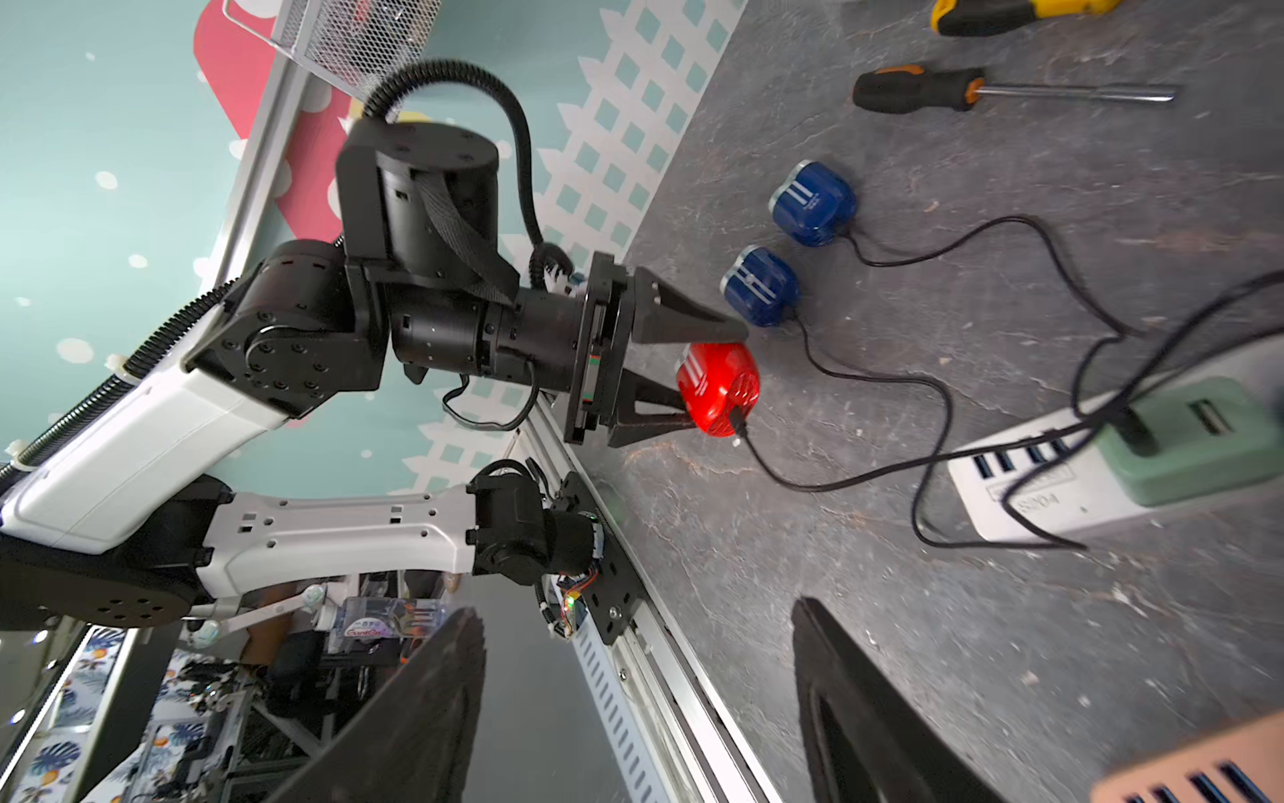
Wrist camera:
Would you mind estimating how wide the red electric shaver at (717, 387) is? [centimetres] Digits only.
4.9
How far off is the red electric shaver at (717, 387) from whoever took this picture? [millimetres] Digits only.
268
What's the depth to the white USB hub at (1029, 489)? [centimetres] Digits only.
21.7
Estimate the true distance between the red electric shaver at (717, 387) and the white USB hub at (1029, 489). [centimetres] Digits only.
15.7
